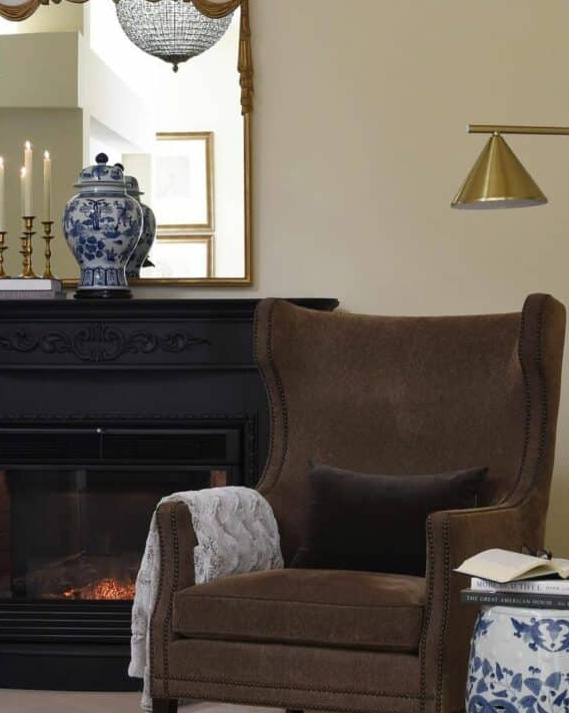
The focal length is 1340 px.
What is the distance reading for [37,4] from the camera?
14.8 ft

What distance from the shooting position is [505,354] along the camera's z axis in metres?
3.57

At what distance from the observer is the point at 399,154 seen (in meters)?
4.47

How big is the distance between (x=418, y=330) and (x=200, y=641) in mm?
1091

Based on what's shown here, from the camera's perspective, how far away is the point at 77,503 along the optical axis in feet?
14.0

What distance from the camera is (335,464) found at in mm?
3650

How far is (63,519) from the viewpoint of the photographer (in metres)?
4.27

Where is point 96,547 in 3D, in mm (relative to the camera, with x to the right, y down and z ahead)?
(-598, 606, 4264)

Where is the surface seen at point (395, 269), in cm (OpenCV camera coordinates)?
(37, -29, 446)

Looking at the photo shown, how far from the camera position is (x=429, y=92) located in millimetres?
4461

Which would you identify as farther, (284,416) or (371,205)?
(371,205)

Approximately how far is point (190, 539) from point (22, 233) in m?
1.66

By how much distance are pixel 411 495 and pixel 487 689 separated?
0.67 meters

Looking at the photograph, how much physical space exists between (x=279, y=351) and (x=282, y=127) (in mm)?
1088

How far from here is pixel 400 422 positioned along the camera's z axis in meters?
3.63

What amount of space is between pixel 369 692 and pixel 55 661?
1493 millimetres

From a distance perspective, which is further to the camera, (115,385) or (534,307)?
(115,385)

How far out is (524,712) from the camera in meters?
2.69

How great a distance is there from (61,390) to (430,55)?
163 centimetres

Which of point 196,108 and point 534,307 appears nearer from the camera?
point 534,307

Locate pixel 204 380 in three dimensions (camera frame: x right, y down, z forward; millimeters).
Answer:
(-248, 73, 4158)
